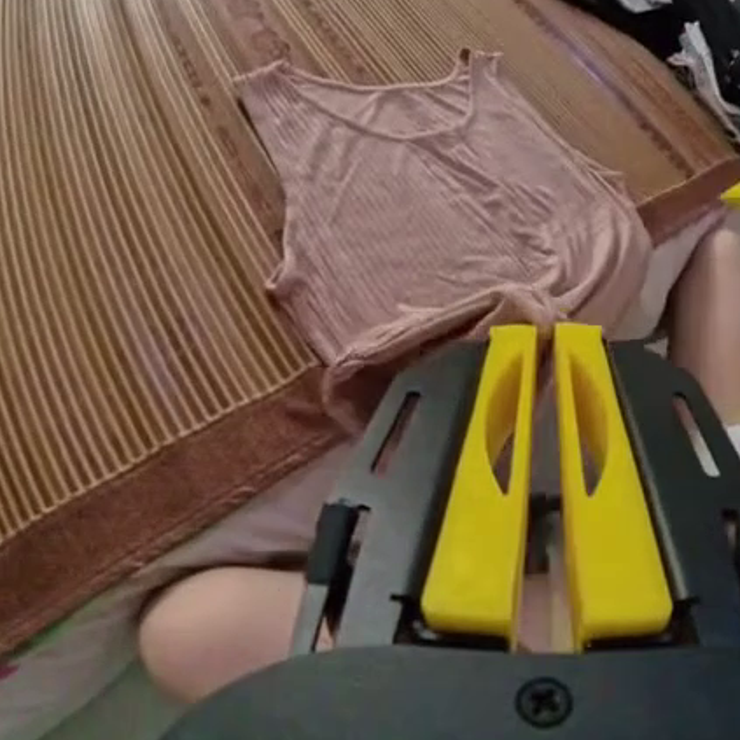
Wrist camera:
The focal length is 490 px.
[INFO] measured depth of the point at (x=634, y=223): 666 mm
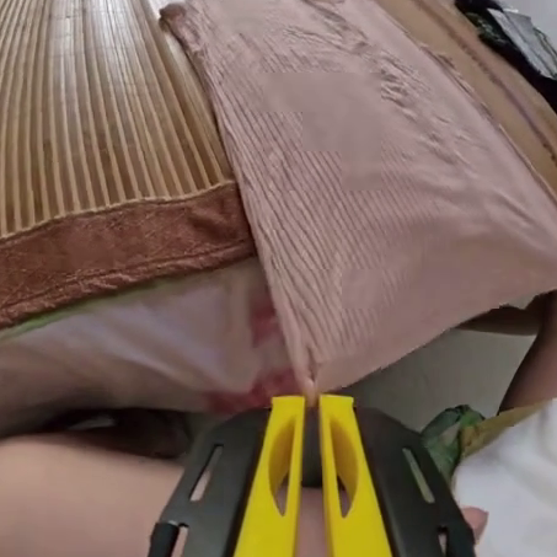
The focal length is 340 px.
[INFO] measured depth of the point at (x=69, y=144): 319 mm
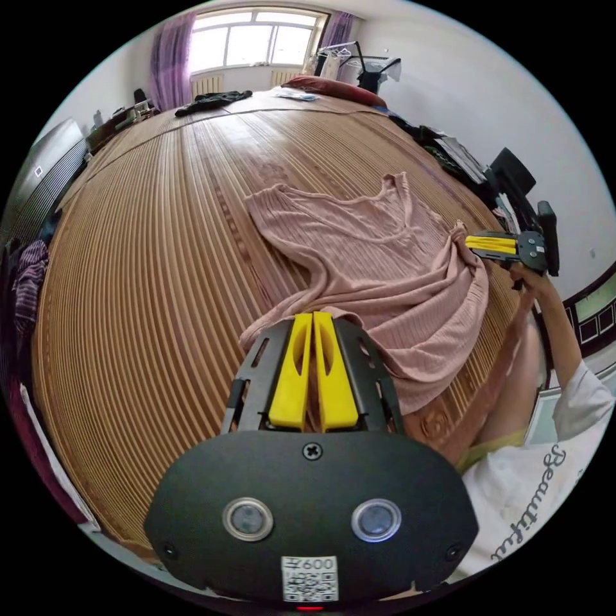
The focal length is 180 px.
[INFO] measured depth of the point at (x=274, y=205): 259 mm
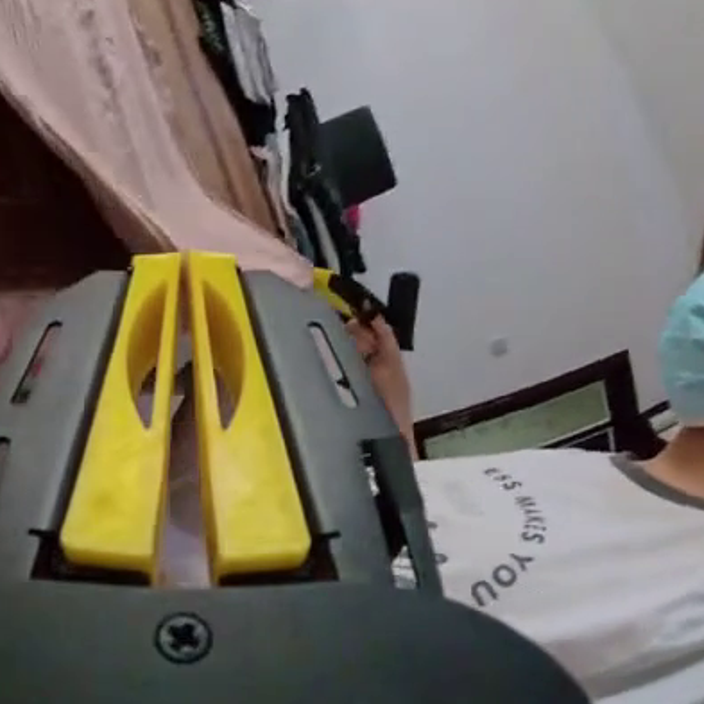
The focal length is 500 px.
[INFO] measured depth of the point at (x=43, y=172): 397 mm
